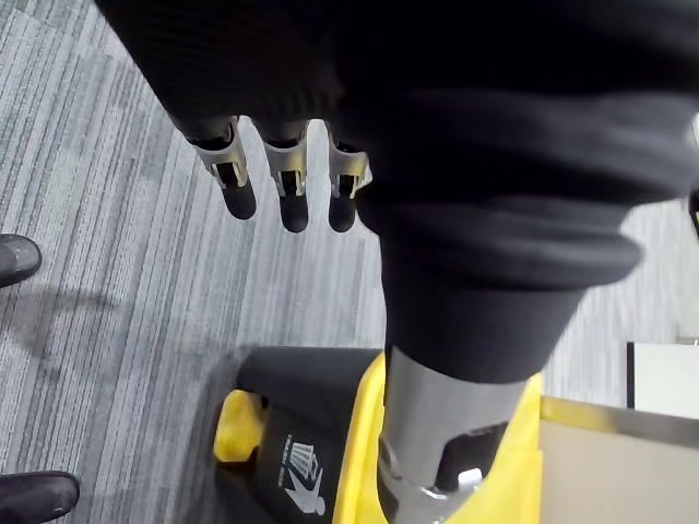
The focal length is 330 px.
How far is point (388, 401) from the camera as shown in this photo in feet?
0.321

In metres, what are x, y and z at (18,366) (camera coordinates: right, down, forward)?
(-0.458, 0.129, 0.437)

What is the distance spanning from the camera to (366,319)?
0.803m

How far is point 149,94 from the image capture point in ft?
1.843

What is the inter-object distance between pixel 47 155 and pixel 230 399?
0.467m

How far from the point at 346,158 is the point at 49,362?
568mm

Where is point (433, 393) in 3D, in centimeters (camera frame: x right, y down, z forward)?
(1.9, 3.1, 8.2)

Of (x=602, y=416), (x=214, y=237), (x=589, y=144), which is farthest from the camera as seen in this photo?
(x=214, y=237)

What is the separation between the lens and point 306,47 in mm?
56

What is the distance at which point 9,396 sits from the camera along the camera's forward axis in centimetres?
42.7

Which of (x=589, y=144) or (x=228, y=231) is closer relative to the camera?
(x=589, y=144)

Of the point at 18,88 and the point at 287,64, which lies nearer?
the point at 287,64

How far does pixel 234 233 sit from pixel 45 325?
304mm

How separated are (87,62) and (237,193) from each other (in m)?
0.589

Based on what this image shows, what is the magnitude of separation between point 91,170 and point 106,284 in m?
0.176

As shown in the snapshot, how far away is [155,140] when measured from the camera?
0.561m

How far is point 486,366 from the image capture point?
0.073 meters

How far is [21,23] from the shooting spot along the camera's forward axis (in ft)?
1.519

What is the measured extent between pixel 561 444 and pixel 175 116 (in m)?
0.572

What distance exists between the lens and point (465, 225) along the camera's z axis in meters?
0.055

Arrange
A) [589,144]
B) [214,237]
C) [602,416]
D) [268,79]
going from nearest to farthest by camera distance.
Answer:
[589,144]
[268,79]
[602,416]
[214,237]

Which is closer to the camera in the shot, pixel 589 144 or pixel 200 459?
pixel 589 144

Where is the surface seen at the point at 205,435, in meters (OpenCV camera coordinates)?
(-0.261, 0.283, 0.566)
